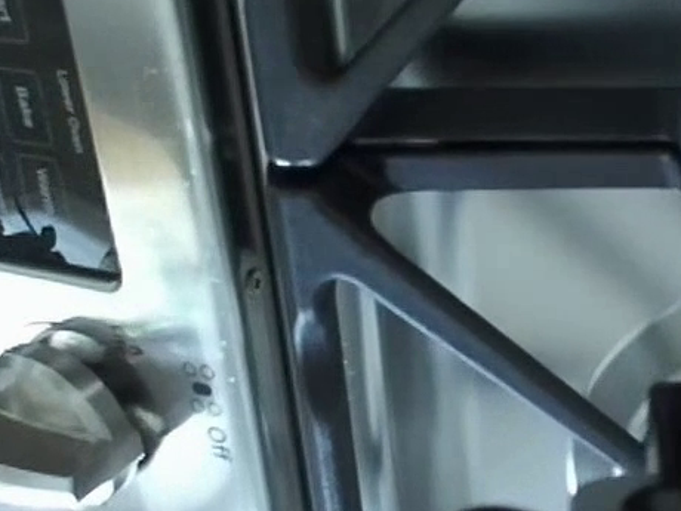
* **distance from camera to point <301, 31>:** 25.6 cm.
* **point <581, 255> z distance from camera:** 31.5 cm.
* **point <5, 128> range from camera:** 31.6 cm.
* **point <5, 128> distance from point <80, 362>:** 6.4 cm.
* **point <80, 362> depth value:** 32.0 cm.
